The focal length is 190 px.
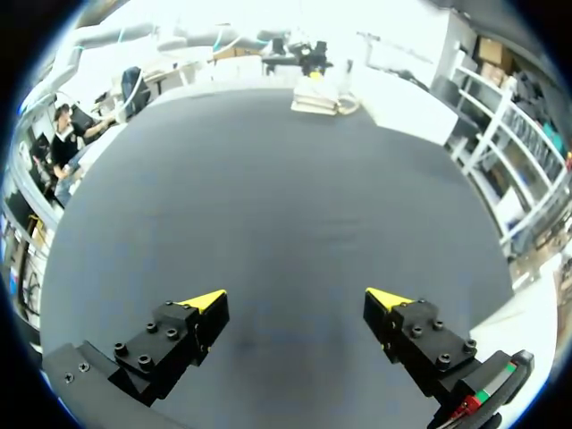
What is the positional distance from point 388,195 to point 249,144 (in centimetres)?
29.9

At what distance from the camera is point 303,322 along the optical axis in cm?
19.7

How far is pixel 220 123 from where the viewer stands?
1.399 ft

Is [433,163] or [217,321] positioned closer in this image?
[217,321]

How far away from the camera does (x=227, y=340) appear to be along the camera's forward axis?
17.5cm

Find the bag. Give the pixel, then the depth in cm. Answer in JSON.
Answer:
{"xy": [316, 98], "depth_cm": 47.6}

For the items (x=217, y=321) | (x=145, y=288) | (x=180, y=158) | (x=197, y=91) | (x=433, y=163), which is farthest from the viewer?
(x=197, y=91)

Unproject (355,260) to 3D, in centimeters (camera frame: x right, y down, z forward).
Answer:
(8.1, 5.1, 24.6)

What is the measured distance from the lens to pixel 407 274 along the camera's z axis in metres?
0.24

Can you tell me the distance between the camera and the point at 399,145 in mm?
443

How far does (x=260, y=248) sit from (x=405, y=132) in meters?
0.59

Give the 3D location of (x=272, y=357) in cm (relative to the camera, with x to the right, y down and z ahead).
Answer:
(-2.6, 14.8, 17.1)

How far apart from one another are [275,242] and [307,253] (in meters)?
0.04

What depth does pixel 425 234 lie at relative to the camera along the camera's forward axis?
281 mm

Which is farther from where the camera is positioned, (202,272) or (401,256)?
(401,256)

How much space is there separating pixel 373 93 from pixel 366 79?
0.10 metres

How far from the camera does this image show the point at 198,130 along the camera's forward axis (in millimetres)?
405

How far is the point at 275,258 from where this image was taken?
23.8cm
